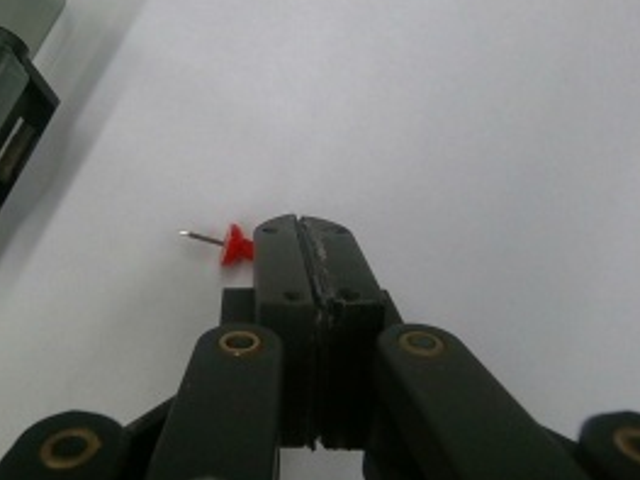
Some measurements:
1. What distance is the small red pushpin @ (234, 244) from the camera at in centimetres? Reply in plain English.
11.2 cm or so.
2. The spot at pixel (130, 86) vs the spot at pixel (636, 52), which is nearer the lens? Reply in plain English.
Looks like the spot at pixel (130, 86).
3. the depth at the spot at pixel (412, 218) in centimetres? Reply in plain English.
Looks like 12.3 cm.
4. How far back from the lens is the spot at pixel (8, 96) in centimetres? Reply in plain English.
8.3 cm.
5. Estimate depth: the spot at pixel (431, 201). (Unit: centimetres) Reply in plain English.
Around 12.5 cm.
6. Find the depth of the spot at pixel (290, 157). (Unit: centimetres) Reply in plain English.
I'd estimate 11.9 cm.
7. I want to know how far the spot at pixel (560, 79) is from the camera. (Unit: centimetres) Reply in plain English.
Somewhere near 13.9 cm.
